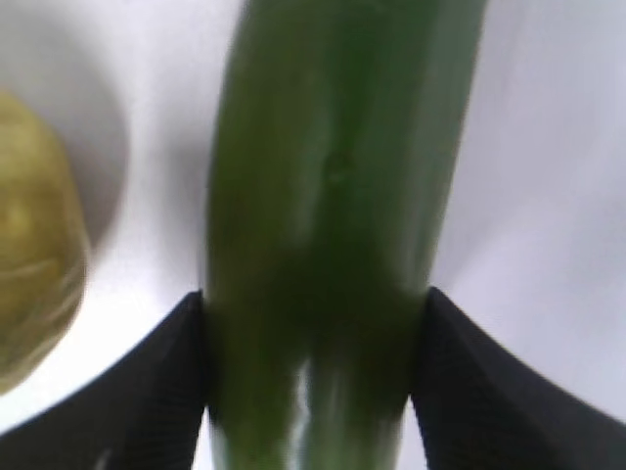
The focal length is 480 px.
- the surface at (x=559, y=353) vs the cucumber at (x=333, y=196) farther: The surface at (x=559, y=353)
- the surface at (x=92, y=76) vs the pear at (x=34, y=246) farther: The surface at (x=92, y=76)
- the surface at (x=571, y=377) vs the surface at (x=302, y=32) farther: The surface at (x=571, y=377)
